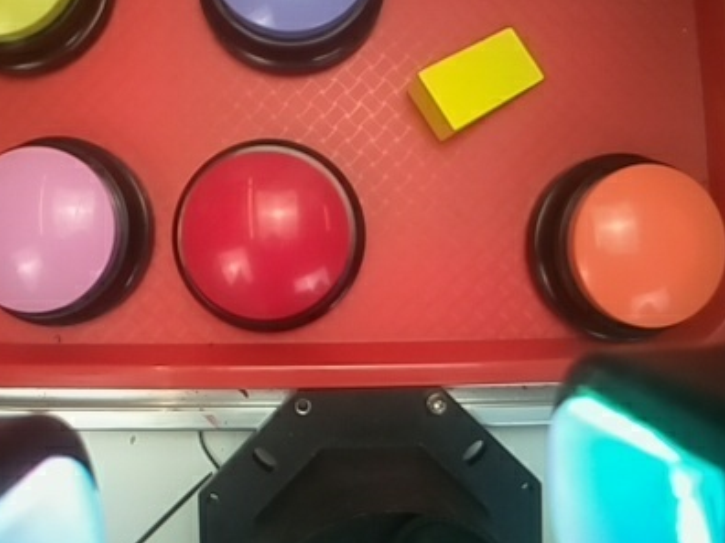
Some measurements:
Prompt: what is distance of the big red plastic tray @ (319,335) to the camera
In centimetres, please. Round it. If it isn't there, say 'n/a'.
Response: 28 cm

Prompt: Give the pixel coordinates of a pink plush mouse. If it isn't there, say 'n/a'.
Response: n/a

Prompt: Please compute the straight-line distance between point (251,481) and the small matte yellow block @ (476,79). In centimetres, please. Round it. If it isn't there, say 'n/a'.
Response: 20 cm

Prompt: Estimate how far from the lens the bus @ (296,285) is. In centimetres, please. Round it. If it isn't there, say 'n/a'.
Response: n/a

